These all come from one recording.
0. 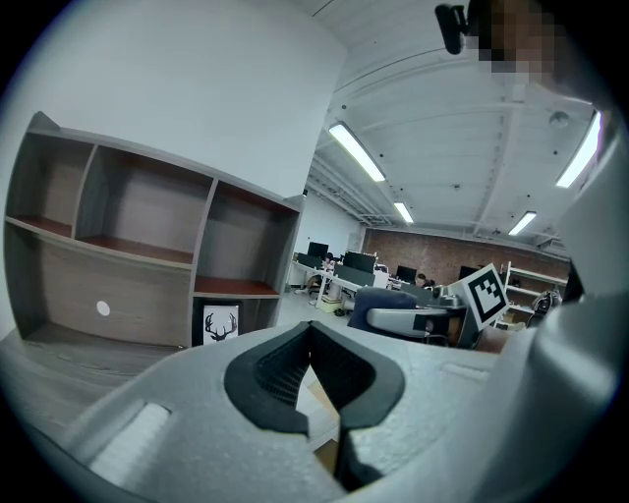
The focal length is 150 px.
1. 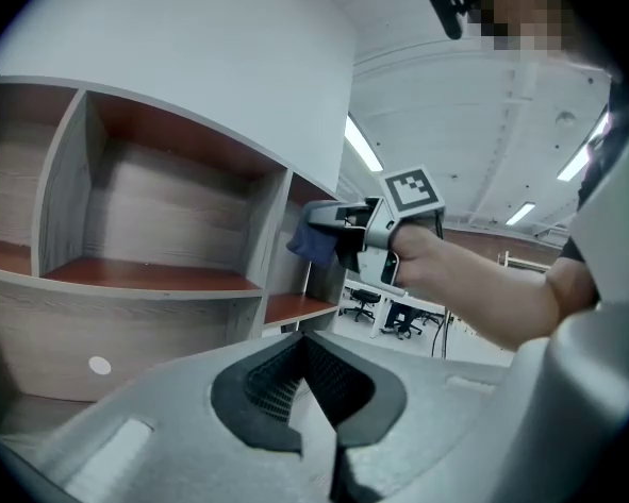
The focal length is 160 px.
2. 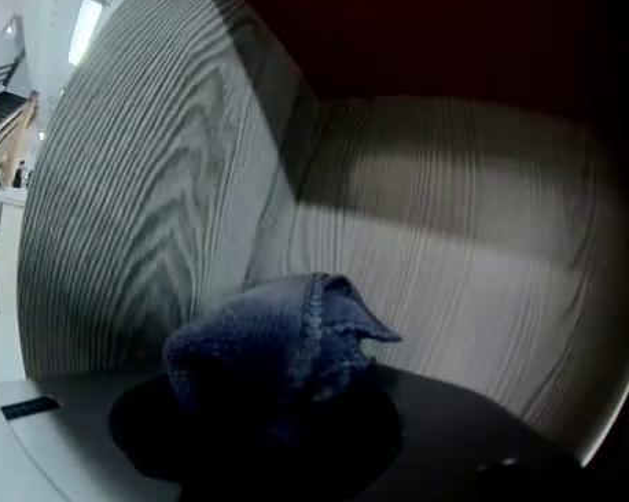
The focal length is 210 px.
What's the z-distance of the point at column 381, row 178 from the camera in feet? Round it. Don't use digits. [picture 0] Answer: seven feet
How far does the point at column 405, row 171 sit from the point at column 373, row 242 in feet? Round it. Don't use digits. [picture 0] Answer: twelve feet
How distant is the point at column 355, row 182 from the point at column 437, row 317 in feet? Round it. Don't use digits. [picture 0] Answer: twelve feet
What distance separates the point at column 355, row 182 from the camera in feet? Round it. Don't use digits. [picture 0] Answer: ten feet
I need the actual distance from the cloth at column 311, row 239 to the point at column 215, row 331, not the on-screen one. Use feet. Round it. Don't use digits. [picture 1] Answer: one foot
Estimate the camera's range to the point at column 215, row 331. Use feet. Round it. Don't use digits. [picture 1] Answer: one foot
